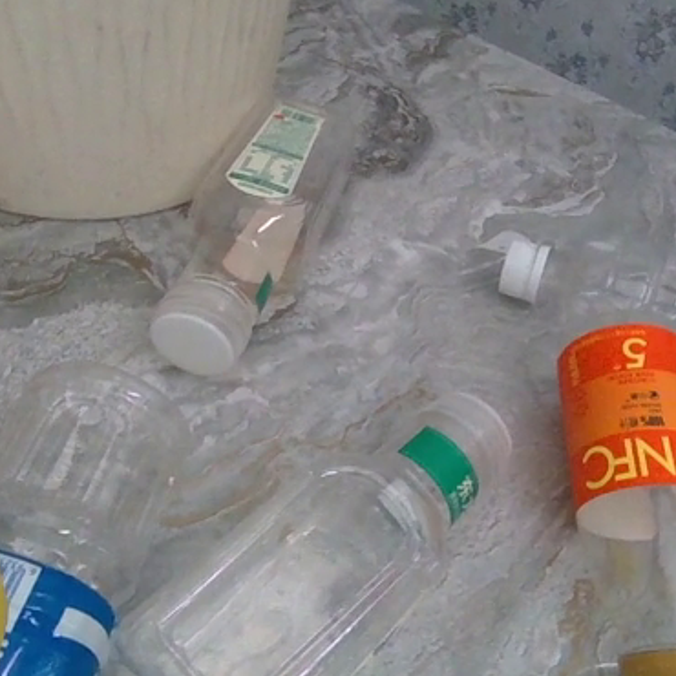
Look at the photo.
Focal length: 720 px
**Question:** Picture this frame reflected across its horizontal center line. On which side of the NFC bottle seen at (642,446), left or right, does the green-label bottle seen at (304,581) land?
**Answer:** Left

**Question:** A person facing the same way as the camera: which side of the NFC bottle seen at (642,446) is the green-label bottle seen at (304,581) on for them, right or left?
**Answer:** Left

